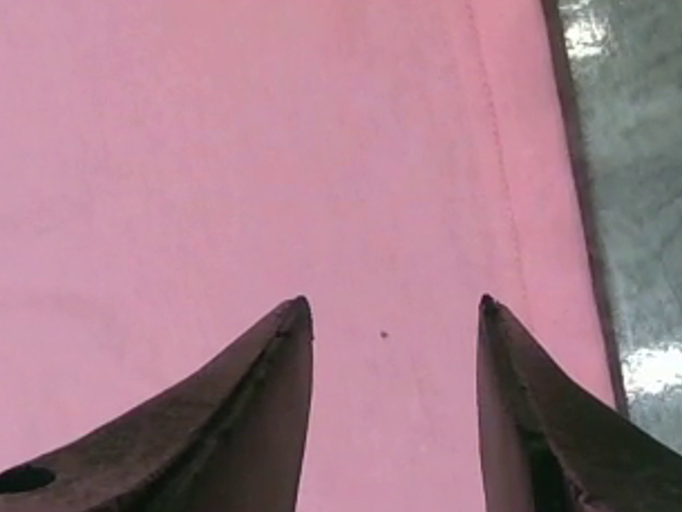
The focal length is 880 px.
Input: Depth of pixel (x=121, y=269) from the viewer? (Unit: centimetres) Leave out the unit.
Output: 28.2
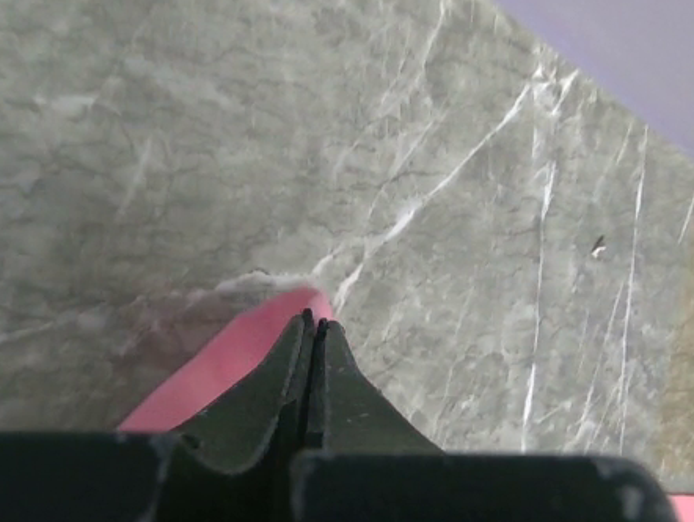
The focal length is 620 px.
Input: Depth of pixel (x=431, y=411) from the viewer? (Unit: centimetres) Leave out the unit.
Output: 28.9
